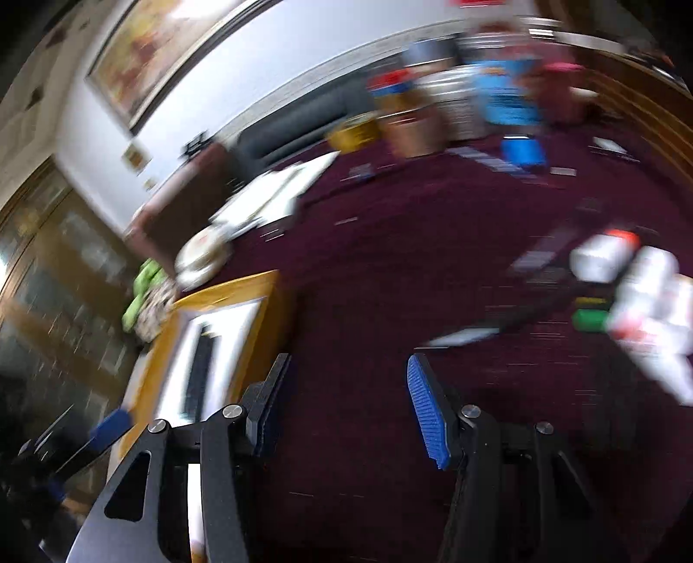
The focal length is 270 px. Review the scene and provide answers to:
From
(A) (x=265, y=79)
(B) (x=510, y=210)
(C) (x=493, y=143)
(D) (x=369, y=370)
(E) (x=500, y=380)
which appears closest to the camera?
(E) (x=500, y=380)

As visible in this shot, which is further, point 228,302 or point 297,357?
point 228,302

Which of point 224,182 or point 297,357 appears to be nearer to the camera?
point 297,357

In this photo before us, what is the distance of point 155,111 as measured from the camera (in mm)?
1269

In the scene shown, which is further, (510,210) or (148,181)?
(148,181)

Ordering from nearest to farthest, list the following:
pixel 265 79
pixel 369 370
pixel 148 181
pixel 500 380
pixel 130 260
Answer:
pixel 500 380, pixel 369 370, pixel 265 79, pixel 148 181, pixel 130 260

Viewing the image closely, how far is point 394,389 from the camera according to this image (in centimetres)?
17.7

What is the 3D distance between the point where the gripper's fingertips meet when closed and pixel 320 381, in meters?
0.091

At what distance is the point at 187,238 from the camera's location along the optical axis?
124.3 cm

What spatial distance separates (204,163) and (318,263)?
5.123 feet

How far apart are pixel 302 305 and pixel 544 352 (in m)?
0.225

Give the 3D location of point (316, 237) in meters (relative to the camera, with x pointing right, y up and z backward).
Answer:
(-0.041, 0.071, -0.339)

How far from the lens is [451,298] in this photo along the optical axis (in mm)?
199

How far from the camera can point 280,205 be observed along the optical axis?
0.403 meters

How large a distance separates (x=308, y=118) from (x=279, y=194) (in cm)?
102.3

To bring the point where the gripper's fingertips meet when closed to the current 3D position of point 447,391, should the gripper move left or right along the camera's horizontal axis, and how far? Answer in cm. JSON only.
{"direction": "right", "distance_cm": 3.6}

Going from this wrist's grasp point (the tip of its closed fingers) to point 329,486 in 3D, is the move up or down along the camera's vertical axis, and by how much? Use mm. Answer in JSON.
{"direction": "down", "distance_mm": 99}

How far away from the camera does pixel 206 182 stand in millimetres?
1355

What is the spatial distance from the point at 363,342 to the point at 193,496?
242 millimetres

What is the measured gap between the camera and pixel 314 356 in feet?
0.746

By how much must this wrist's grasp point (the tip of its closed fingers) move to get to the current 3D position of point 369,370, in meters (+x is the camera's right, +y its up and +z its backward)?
(0.015, -0.022, -0.067)

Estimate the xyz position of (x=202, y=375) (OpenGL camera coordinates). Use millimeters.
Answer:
(-176, -100, -276)

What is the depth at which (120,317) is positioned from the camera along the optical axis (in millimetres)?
2115

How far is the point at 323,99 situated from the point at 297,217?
1161 millimetres

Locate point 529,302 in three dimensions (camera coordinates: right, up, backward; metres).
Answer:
(0.134, -0.007, -0.163)

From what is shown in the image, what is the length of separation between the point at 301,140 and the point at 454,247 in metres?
1.380

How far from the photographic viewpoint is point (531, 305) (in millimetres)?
161
